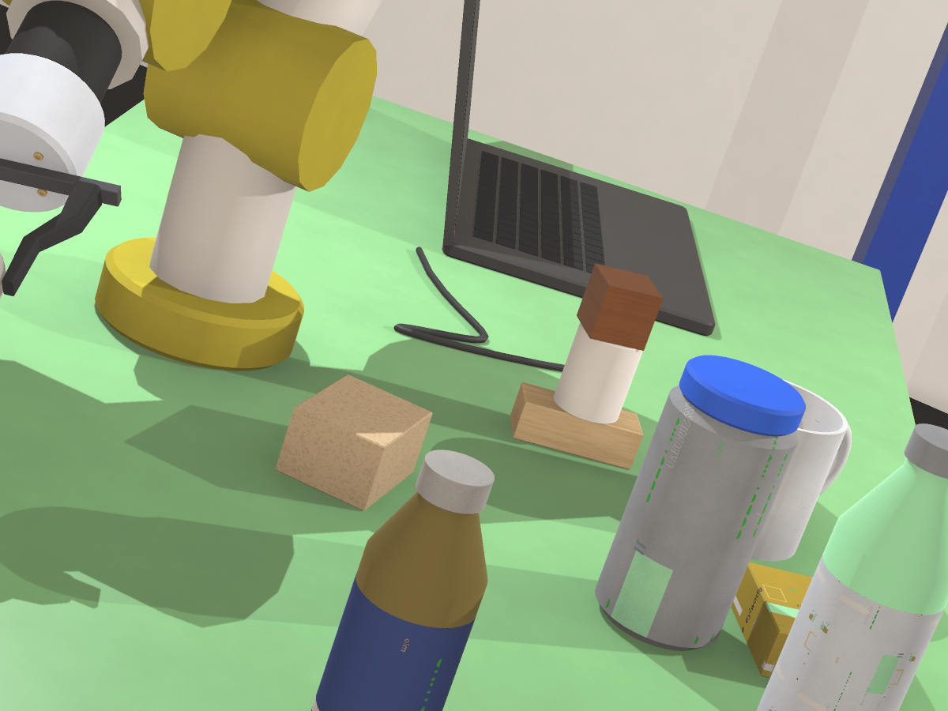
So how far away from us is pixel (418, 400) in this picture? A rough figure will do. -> around 127cm
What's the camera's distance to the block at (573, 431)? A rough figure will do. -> around 126cm
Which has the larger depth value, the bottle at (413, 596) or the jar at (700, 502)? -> the jar
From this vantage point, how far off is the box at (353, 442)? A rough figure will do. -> around 109cm
